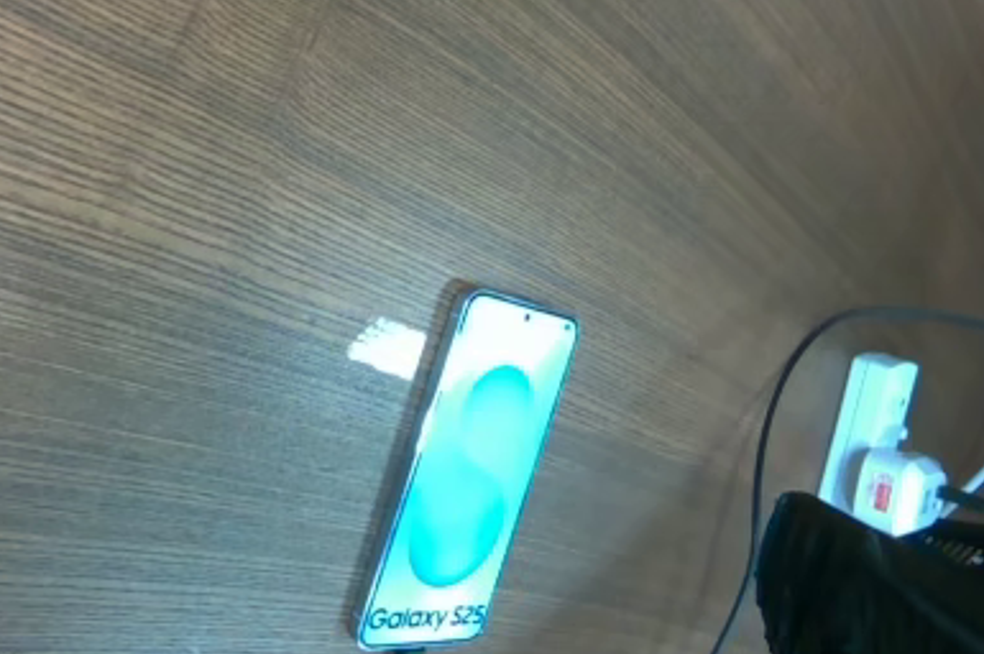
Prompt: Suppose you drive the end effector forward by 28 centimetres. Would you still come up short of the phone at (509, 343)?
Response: No.

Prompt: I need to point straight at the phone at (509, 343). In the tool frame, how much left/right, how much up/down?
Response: 2.2 inches right / 4.4 inches down.

